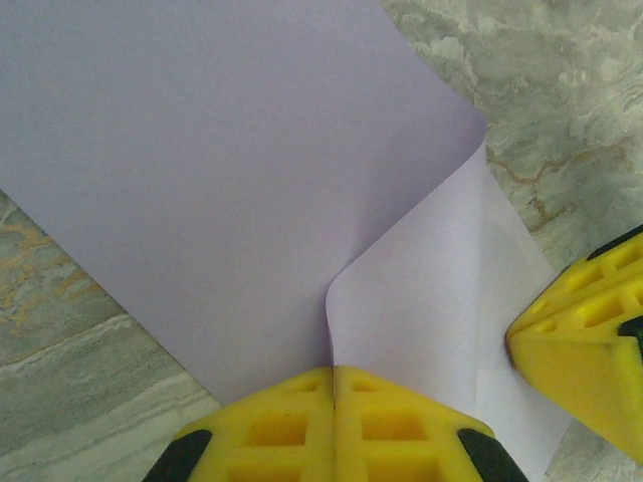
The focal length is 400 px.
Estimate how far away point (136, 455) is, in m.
0.079
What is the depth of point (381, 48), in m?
0.106
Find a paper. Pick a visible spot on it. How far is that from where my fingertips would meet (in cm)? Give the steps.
Where the fingertips would meet: pixel (332, 389), depth ≈ 9.3 cm
Paper: pixel (215, 153), depth ≈ 8.7 cm
Ahead = object depth - fingertip depth = 8.7 - 9.3 = -0.6 cm
Right of the fingertips ≈ -2.6 cm
Down from the fingertips ≈ -5.5 cm
Straight-line distance = sqrt(ahead^2 + right^2 + down^2) = sqrt((-0.6)^2 + (-2.6)^2 + (-5.5)^2) = 6.1 cm
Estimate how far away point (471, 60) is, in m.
0.120
